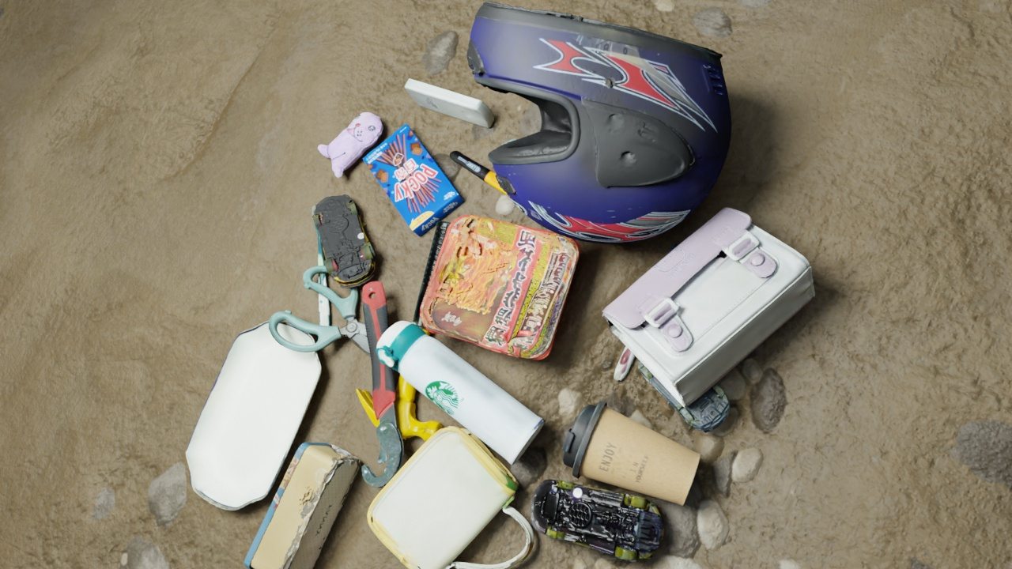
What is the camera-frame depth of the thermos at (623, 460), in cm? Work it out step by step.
Edges: (567, 432), (696, 471)
True span across the view ≈ 15.3 cm
Span in the image = √((696 - 567)² + (471 - 432)²) = 135 px
Focal length ≈ 730 px
Depth = focal length × true span / span in the image = 730 × 15.3 / 135 = 82.7 cm
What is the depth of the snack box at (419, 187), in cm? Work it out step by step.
Edges: (384, 140), (441, 219)
True span across the view ≈ 14.1 cm
Span in the image = √((441 - 384)² + (219 - 140)²) = 97 px
Depth = focal length × true span / span in the image = 730 × 14.1 / 97 = 106.1 cm
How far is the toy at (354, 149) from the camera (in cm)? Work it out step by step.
Edges: (325, 157), (379, 116)
True span across the view ≈ 10.3 cm
Span in the image = √((379 - 325)² + (157 - 116)²) = 68 px
Depth = focal length × true span / span in the image = 730 × 10.3 / 68 = 110.6 cm
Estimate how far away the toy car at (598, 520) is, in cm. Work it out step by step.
Edges: (531, 507), (663, 534)
True span across the view ≈ 15.6 cm
Span in the image = √((663 - 531)² + (534 - 507)²) = 135 px
Depth = focal length × true span / span in the image = 730 × 15.6 / 135 = 84.4 cm
